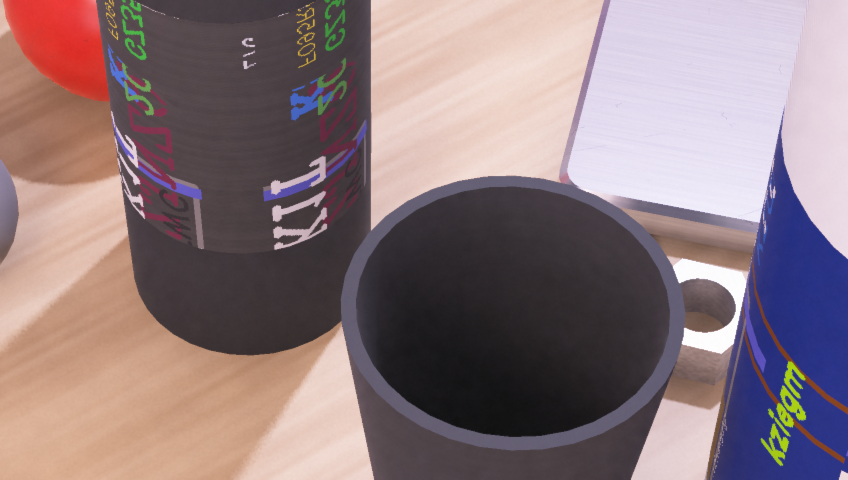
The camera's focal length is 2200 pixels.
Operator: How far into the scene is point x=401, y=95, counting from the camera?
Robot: That's 23.4 inches.
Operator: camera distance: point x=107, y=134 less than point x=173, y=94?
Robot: Nope
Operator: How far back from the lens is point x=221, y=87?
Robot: Somewhere near 18.3 inches.
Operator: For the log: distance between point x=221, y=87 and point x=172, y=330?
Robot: The distance is about 3.8 inches.
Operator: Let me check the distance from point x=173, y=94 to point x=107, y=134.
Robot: 4.6 inches or so.
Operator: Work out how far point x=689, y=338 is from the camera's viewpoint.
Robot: Close to 20.8 inches.
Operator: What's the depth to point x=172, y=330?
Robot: Somewhere near 21.3 inches.
